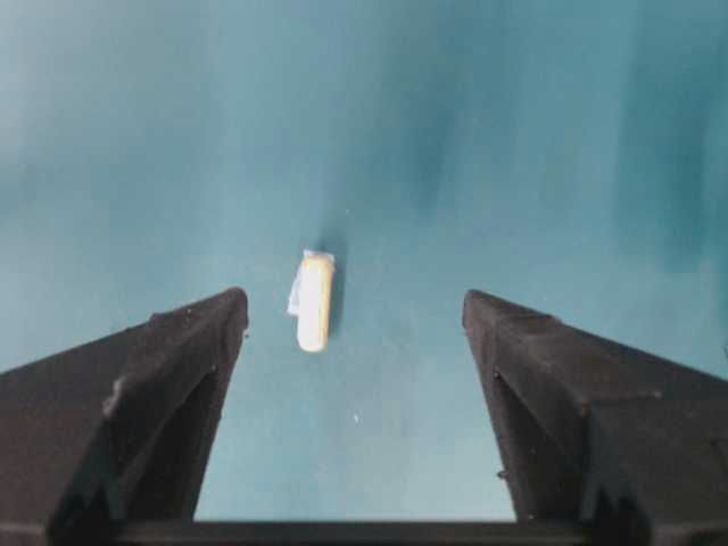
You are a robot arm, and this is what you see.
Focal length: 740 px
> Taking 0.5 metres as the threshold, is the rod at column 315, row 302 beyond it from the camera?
No
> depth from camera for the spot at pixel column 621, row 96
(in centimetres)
It's 20.6 centimetres away.
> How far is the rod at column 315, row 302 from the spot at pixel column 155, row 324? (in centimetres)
It comes to 8.8 centimetres.
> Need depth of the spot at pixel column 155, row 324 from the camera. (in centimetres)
It's roughly 12.6 centimetres from the lens.
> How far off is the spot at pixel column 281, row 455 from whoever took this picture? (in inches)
9.0 inches or so.
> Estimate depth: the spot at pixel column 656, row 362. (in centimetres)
It's 10.2 centimetres away.
